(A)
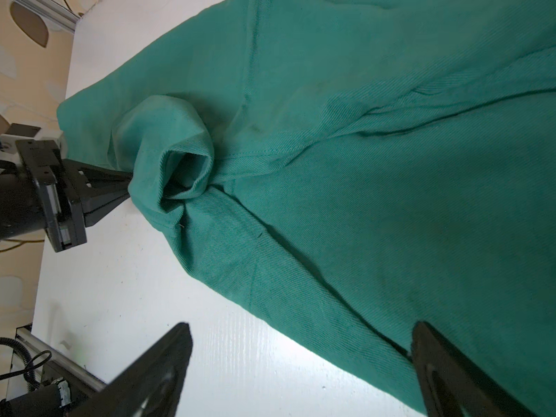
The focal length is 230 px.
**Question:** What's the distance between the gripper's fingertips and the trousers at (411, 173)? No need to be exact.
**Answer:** 5 in

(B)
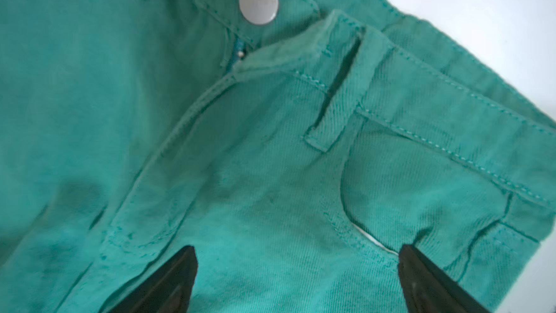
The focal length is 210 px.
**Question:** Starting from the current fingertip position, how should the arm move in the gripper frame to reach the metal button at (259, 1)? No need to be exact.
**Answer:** 1 in left, 4 in up, 2 in forward

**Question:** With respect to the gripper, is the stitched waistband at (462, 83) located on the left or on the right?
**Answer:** Right

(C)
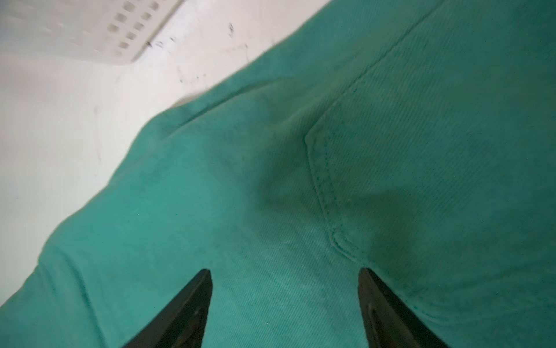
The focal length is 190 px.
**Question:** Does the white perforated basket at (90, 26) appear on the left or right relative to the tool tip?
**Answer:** Left

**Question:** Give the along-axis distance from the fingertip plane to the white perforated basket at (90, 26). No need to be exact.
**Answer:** 4 in

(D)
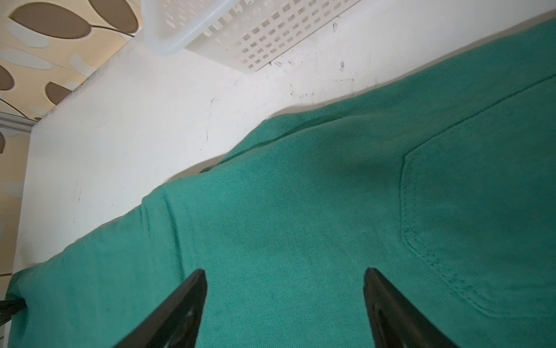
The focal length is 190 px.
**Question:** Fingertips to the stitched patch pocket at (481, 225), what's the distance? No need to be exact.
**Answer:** 6 in

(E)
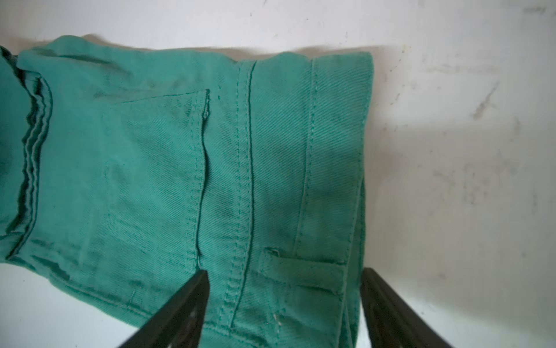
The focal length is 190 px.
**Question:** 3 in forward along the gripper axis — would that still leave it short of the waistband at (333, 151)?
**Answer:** No

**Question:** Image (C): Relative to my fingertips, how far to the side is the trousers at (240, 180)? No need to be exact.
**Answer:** 1 in left

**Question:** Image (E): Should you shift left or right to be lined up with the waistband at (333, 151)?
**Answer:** Right

